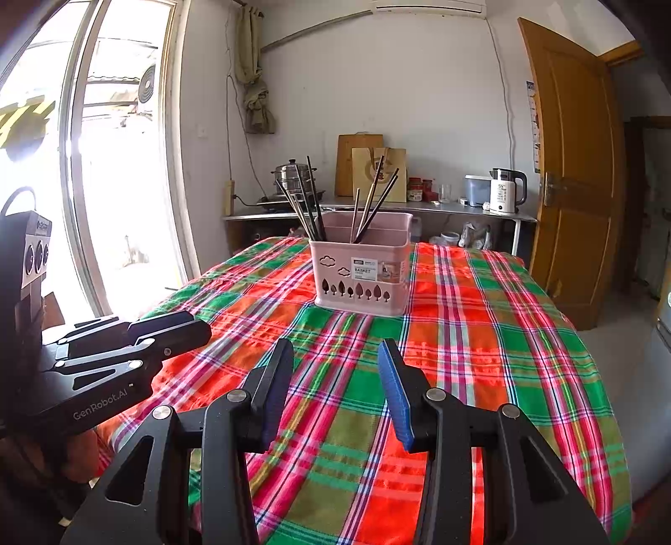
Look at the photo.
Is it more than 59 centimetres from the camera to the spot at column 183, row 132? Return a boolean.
true
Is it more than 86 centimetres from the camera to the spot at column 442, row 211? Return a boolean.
true
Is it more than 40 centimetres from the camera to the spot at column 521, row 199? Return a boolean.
true
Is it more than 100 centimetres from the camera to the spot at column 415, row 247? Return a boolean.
false
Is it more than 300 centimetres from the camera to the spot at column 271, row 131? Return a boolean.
false
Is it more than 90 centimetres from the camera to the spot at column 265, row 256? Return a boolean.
false
